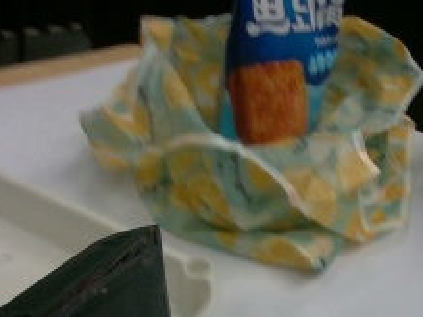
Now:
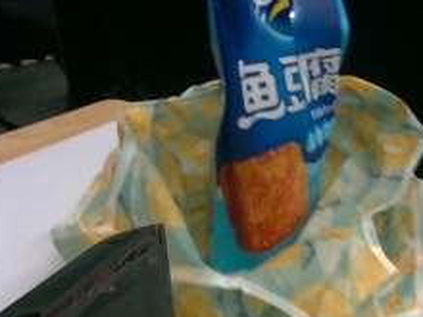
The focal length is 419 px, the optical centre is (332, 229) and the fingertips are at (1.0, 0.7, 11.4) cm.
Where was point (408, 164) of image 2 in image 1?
[403, 99]
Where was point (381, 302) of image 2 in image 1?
[366, 210]
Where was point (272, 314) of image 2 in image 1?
[266, 197]
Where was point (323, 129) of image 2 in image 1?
[326, 57]
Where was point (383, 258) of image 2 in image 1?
[368, 161]
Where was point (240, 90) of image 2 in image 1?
[250, 0]
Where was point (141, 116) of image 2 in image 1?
[162, 29]
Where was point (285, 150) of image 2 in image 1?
[288, 66]
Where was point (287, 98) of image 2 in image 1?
[292, 16]
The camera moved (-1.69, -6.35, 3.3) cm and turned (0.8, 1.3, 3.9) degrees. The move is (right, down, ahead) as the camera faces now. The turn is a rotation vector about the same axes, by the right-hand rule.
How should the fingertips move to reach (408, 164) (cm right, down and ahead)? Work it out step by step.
In image 1: (403, 99)
Lens distortion: small
With the camera's turn undone = (403, 99) rotated by (-0.8, -1.3, -3.9) degrees = (384, 102)
Disparity in y = 102 − 164 = -62 px
Pixels from centre = 102 − 229 = -127 px
Depth = (focal length × move down − pixels from centre × move ahead) / disparity = (419 × (-6.35) − (-127) × 3.3) / (-62) = (-2660.65 − (-419.1)) / (-62) = -2241.55 / (-62) = 36.2 cm
Right of the camera = (x − centre x) × depth / focal length = (408 − 332) × 36.2 / 419 = 6.6 cm
Down from the camera = (y − centre y) × depth / focal length = (164 − 229) × 36.2 / 419 = -5.6 cm
Offset = (right, down, depth) − fingertips = (6.6, -5.6, 36.2) − (1.0, 0.7, 11.4) = (5.6, -6.3, 24.8) cm
Between the fingers? no
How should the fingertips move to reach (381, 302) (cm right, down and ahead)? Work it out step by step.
In image 1: (366, 210)
Lens distortion: small
With the camera's turn undone = (366, 210) rotated by (-0.8, -1.3, -3.9) degrees = (355, 214)
Disparity in y = 214 − 302 = -88 px
Pixels from centre = 214 − 229 = -15 px
Depth = (focal length × move down − pixels from centre × move ahead) / disparity = (419 × (-6.35) − (-15) × 3.3) / (-88) = (-2660.65 − (-49.5)) / (-88) = -2611.15 / (-88) = 29.7 cm
Right of the camera = (x − centre x) × depth / focal length = (381 − 332) × 29.7 / 419 = 3.5 cm
Down from the camera = (y − centre y) × depth / focal length = (302 − 229) × 29.7 / 419 = 5.2 cm
Offset = (right, down, depth) − fingertips = (3.5, 5.2, 29.7) − (1.0, 0.7, 11.4) = (2.5, 4.5, 18.3) cm
Between the fingers? no
